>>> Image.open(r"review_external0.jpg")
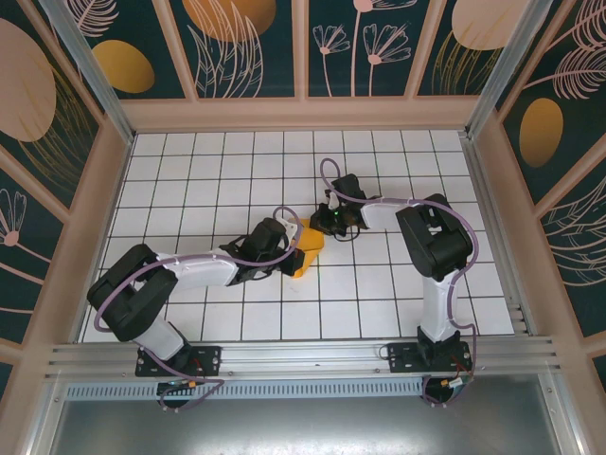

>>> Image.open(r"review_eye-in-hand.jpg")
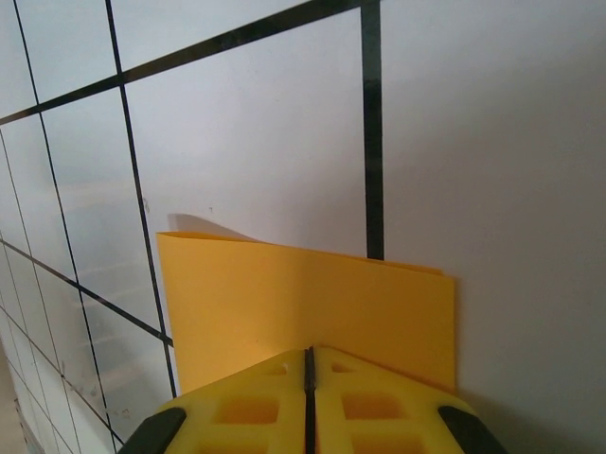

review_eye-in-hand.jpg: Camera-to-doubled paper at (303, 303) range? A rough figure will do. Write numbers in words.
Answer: nine centimetres
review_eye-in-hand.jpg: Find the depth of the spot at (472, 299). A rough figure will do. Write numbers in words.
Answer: six centimetres
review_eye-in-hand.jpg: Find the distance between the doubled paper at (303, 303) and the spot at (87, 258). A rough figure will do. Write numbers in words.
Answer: fifteen centimetres
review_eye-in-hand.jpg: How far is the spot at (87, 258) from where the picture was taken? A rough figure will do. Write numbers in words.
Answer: twenty centimetres
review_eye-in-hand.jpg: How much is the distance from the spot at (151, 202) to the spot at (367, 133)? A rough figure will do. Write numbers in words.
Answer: nine centimetres
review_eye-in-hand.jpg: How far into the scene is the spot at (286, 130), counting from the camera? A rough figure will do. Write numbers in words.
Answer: eight centimetres
